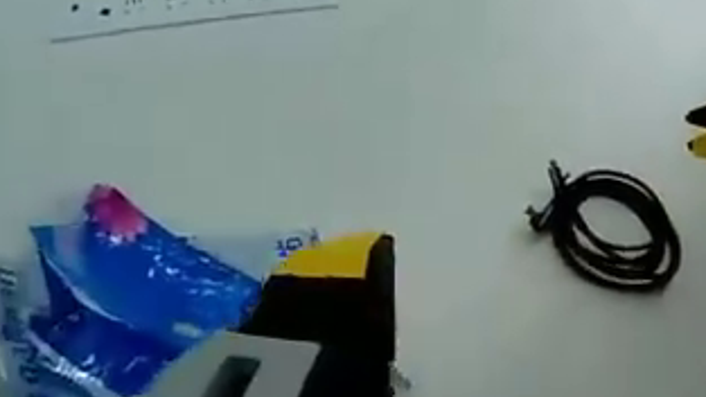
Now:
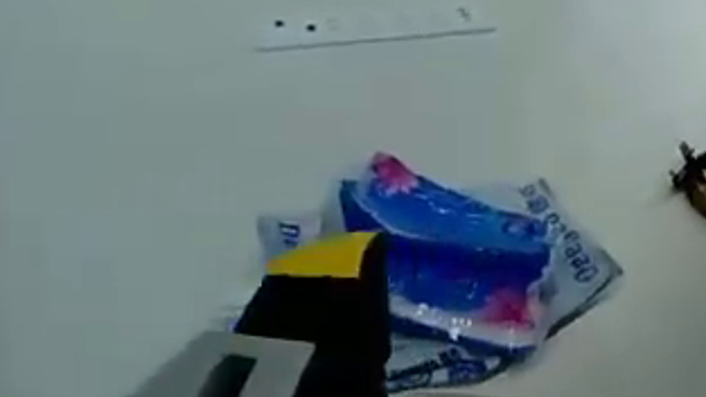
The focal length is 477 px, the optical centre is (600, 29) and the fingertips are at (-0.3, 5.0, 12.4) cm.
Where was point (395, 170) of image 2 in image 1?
[119, 209]
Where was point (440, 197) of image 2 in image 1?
[170, 250]
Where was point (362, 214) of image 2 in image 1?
[56, 273]
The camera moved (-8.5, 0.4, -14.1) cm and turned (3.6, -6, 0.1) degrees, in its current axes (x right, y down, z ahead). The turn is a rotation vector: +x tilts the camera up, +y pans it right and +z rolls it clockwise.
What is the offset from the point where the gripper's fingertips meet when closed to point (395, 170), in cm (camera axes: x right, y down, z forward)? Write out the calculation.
Same point in image 1: (119, 209)
Lens distortion: too large to triangulate
Estimated depth ≈ 28.6 cm
Right of the camera ≈ -13.6 cm
Down from the camera ≈ 9.4 cm
From the fingertips = (right, down, depth) - fingertips = (-13.6, 9.4, 28.6) - (-0.3, 5.0, 12.4) = (-13.3, 4.4, 16.2) cm
Between the fingers? no
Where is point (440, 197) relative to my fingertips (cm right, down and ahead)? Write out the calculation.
Same point in image 1: (170, 250)
Lens distortion: too large to triangulate
Estimated depth ≈ 29.4 cm
Right of the camera ≈ -10.7 cm
Down from the camera ≈ 11.3 cm
From the fingertips = (right, down, depth) - fingertips = (-10.7, 11.3, 29.4) - (-0.3, 5.0, 12.4) = (-10.4, 6.3, 17.0) cm
Between the fingers? no
